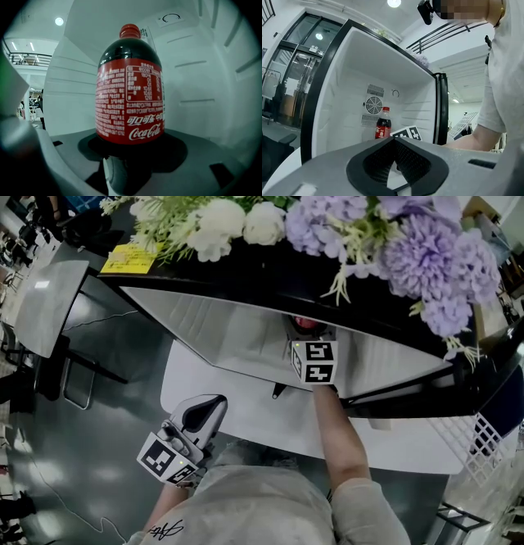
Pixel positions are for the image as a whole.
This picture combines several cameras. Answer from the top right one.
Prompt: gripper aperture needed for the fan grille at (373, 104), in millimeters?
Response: 79 millimeters.

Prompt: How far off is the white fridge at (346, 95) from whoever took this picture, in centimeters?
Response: 32.3 centimeters.

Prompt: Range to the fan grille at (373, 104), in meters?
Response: 0.389 meters.

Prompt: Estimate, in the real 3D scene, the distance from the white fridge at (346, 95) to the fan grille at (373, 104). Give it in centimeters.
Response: 13.2 centimeters.

